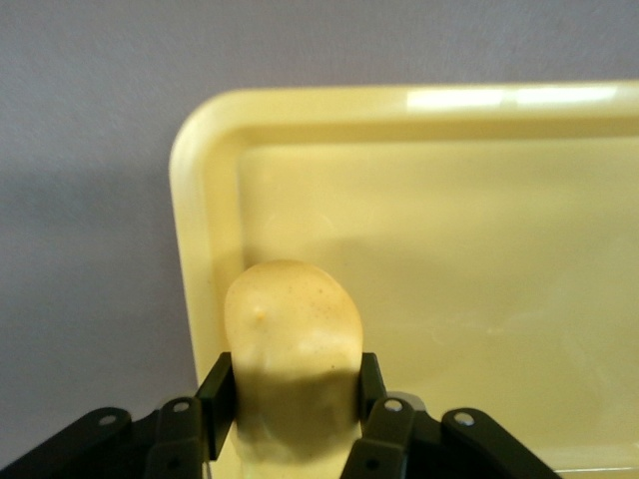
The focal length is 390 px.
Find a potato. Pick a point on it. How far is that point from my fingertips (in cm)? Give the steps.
Where the fingertips would meet: at (298, 389), depth: about 16.4 cm
Potato: at (292, 319), depth: about 13.8 cm
Ahead = object depth - fingertip depth = 13.8 - 16.4 = -2.6 cm
Right of the fingertips: about 0.0 cm
Down from the fingertips: about -3.5 cm
Straight-line distance = sqrt(ahead^2 + right^2 + down^2) = sqrt((-2.6)^2 + 0.0^2 + (-3.5)^2) = 4.4 cm
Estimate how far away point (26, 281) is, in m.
0.22
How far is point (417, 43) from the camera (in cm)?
18.8
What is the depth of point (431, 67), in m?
0.19
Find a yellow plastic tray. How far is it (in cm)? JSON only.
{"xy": [471, 212], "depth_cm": 21.0}
